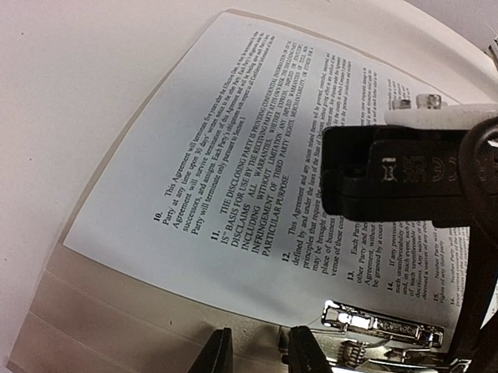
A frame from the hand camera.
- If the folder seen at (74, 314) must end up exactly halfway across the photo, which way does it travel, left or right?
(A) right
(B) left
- A
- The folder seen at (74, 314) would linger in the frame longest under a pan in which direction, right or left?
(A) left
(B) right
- A
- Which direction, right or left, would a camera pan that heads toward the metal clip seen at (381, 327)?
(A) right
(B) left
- A
